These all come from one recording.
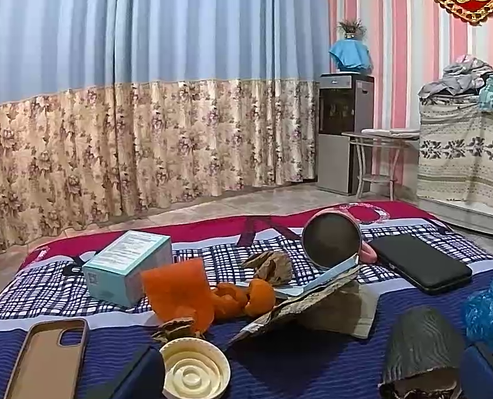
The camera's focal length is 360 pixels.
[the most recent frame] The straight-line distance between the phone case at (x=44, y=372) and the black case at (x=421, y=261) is 45.1 cm.
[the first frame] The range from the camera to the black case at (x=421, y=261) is 41.8 cm.
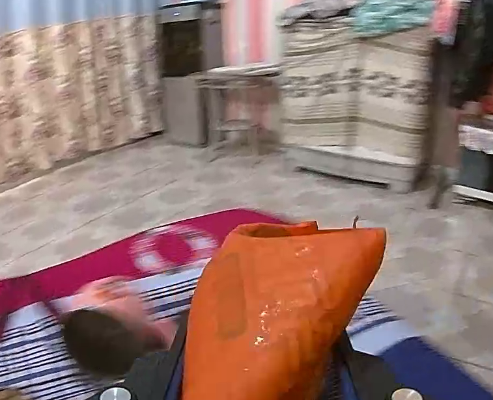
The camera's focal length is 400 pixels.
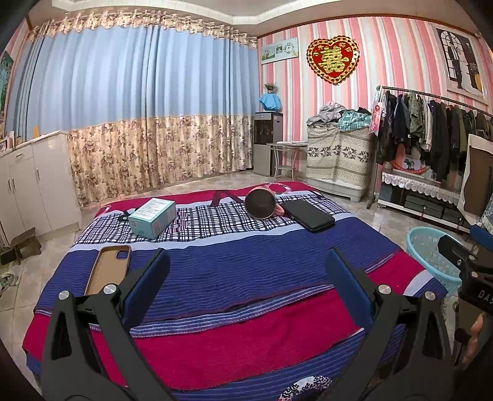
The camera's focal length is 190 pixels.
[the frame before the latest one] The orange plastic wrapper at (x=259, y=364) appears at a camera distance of 7.5 cm.
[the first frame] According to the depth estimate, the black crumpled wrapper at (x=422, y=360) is 20.6 cm from the camera.
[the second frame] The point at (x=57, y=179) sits 228.9 cm from the camera.
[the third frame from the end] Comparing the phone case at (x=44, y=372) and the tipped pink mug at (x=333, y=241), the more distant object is the tipped pink mug.
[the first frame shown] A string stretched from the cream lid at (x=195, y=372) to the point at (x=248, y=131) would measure 268.7 cm.
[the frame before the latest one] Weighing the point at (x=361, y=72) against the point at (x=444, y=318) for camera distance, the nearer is the point at (x=444, y=318).
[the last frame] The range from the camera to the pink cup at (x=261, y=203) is 46.5 cm.
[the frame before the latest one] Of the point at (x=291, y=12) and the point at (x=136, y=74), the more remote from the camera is the point at (x=136, y=74).
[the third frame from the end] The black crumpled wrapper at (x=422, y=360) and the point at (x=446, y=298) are 18.3 cm apart.
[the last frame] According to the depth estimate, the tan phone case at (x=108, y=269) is 25.7 cm from the camera.
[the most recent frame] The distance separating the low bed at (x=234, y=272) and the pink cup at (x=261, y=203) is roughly 20.9 cm.
